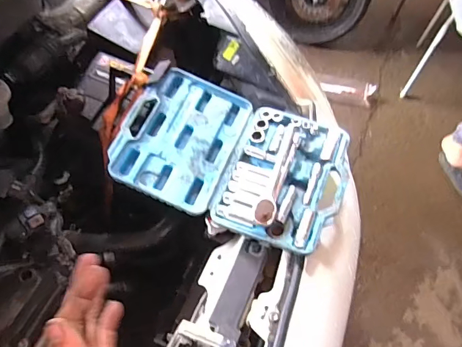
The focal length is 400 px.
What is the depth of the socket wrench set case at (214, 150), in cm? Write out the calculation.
Edges: (124, 120), (342, 200)
Actual span: about 40.4 cm
Apparent span = sqrt((342 - 124)^2 + (200 - 120)^2) = 232 px
Depth = focal length * actual span / apparent span = 400 * 40.4 / 232 = 69.7 cm
